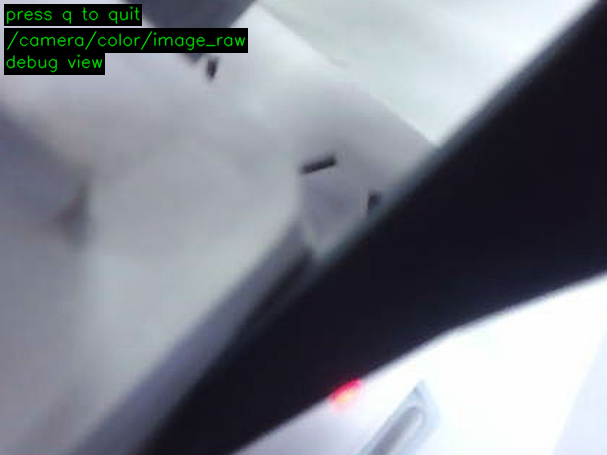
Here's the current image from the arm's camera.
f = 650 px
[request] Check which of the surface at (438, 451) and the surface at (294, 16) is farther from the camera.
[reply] the surface at (294, 16)
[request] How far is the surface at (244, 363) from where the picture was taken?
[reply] 61mm
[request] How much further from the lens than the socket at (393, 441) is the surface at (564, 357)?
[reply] 22mm
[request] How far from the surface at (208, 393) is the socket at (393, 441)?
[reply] 65mm
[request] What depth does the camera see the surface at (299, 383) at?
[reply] 60mm
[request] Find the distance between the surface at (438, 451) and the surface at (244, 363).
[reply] 76mm
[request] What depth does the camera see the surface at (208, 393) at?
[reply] 64mm
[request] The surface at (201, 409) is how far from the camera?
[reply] 65mm
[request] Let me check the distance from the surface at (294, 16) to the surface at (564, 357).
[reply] 105mm
